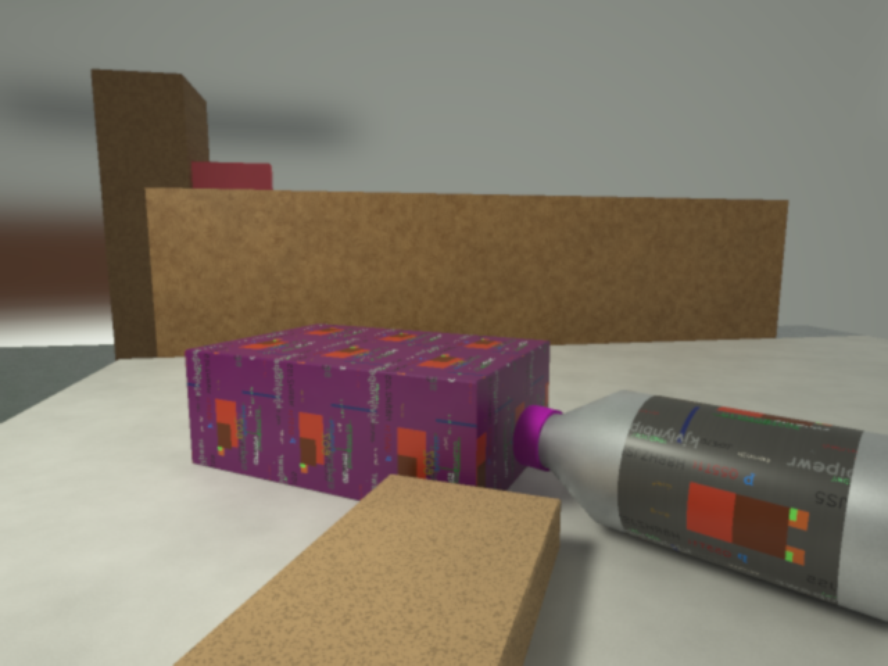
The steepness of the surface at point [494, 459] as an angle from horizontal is 90 deg.
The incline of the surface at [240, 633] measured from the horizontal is 0 deg.
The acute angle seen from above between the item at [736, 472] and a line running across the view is 41 deg.
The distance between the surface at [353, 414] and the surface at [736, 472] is 0.162 m.
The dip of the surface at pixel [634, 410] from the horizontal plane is 25 deg.
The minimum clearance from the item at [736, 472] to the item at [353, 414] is 0.006 m.
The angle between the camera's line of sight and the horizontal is 9 deg.
